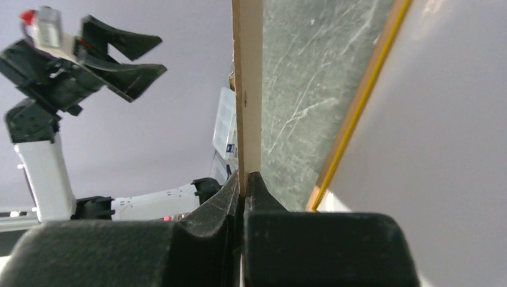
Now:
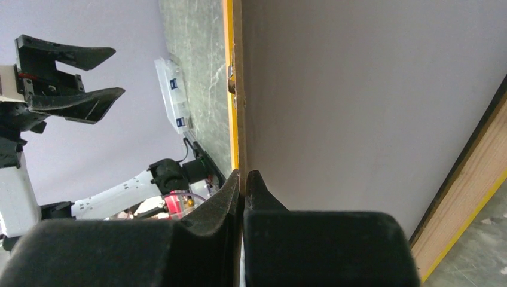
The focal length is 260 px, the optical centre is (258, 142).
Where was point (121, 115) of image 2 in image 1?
[171, 127]
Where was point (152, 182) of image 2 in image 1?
[196, 194]
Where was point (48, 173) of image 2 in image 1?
[81, 162]
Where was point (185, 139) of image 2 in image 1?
[228, 165]
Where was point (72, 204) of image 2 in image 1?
[112, 199]
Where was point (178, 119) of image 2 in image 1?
[229, 145]
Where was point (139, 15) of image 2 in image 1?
[223, 47]
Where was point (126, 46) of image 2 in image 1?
[202, 69]
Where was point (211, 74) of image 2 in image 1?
[297, 109]
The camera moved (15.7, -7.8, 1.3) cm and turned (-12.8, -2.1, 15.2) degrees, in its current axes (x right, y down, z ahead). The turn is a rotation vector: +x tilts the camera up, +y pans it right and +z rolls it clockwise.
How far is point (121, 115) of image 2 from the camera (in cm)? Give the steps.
In image 1: (171, 127)
Lens distortion: small
With the camera's turn undone = (171, 127) rotated by (12.8, 2.1, -15.2) degrees = (170, 91)
Parallax in x = 170 - 121 = 49 px
Pixels from centre = 170 - 258 = -88 px
Depth = (focal length * move right - pixels from centre * move ahead) / parallax = (260 * 15.7 - (-88) * 1.3) / 49 = (4082 - (-114.4)) / 49 = 4196.4 / 49 = 85.6 cm
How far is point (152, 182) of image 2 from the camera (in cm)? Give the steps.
In image 1: (196, 194)
Lens distortion: small
With the camera's turn undone = (196, 194) rotated by (12.8, 2.1, -15.2) degrees = (215, 148)
Parallax in x = 215 - 152 = 63 px
Pixels from centre = 215 - 258 = -43 px
Depth = (focal length * move right - pixels from centre * move ahead) / parallax = (260 * 15.7 - (-43) * 1.3) / 63 = (4082 - (-55.9)) / 63 = 4137.9 / 63 = 65.7 cm
